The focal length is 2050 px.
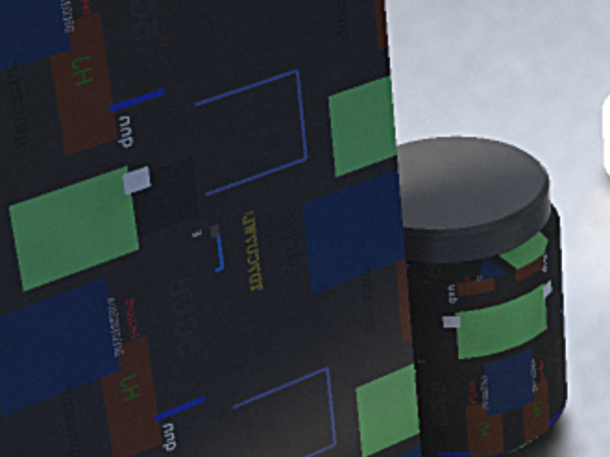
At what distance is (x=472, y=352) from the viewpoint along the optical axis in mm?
767

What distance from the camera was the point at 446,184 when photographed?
77.8 cm

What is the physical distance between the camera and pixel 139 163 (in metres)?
0.650

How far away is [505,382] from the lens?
777mm

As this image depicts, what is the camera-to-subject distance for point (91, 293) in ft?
2.163

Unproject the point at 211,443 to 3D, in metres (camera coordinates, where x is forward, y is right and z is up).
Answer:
(0.709, -0.032, -0.073)

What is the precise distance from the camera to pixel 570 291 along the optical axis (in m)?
0.900

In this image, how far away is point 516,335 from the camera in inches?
30.31

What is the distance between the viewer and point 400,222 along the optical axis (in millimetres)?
716

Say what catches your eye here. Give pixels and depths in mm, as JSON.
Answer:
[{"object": "box", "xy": [108, 195], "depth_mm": 648}, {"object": "jar", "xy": [481, 296], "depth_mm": 756}]

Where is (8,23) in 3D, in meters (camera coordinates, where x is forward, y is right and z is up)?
(0.607, -0.088, 0.061)
